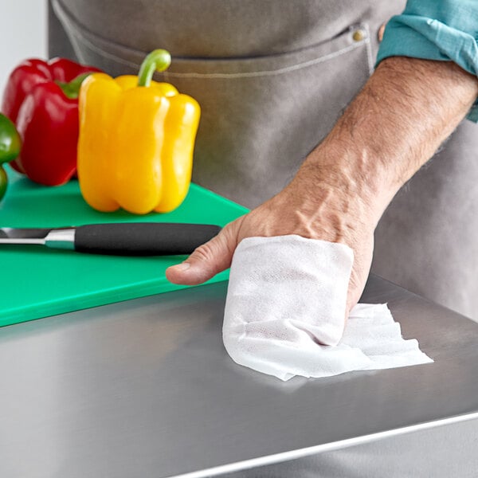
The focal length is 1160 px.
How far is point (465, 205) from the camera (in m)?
1.019
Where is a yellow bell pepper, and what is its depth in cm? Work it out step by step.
Position in the image: (136, 140)
Opposite edges: (131, 212), (150, 52)
Size in pixels = sqrt((150 - 131)**2 + (212 - 52)**2) = 161 px
True size ~ 13.1 cm
Distance = focal length * true size / size in pixels = 1160 * 13.1 / 161 = 94.4 cm
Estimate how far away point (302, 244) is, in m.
0.743
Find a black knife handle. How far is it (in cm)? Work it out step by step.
Position in the image: (142, 238)
Opposite edges: (75, 240), (217, 233)
Size in pixels = sqrt((217 - 75)**2 + (240 - 233)**2) = 142 px
True size ~ 10.1 cm
Distance = focal length * true size / size in pixels = 1160 * 10.1 / 142 = 82.5 cm
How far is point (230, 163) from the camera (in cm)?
107.5
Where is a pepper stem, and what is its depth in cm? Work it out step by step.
Position in the image: (153, 66)
Opposite edges: (138, 85), (166, 51)
Size in pixels = sqrt((166 - 138)**2 + (85 - 51)**2) = 44 px
True size ~ 3.7 cm
Distance = focal length * true size / size in pixels = 1160 * 3.7 / 44 = 97.5 cm
